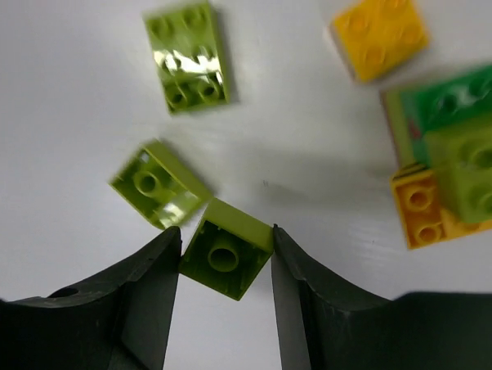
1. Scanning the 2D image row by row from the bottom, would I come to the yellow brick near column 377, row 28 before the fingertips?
No.
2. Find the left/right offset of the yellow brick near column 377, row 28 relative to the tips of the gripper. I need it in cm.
Right 6.6 cm.
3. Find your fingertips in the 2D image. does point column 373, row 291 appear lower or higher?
Lower.
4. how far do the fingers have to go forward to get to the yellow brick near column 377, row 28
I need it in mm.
61 mm.
